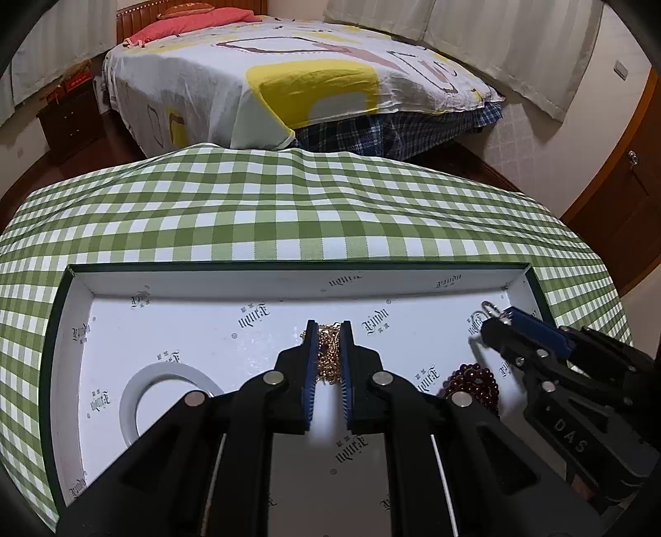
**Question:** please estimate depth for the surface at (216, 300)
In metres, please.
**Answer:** 0.137 m

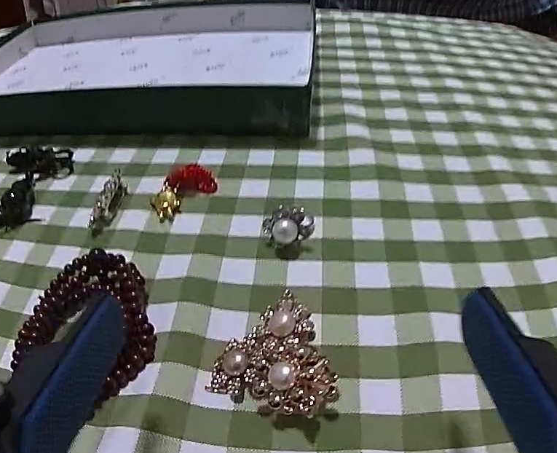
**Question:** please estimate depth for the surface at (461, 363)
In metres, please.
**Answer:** 0.152 m

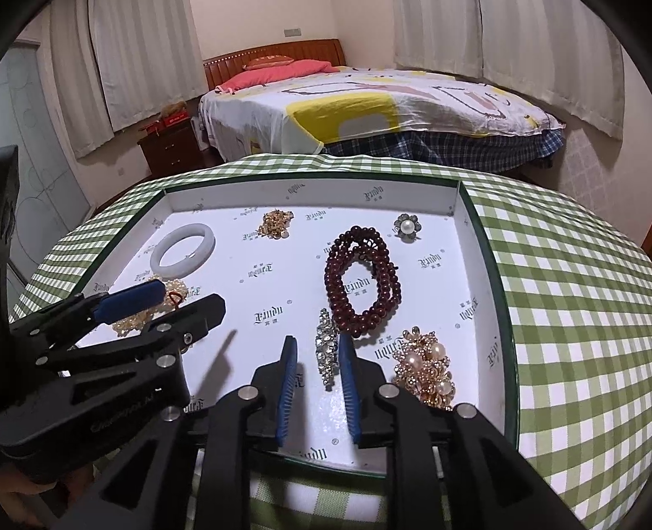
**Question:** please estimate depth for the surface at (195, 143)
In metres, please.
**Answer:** 1.703 m

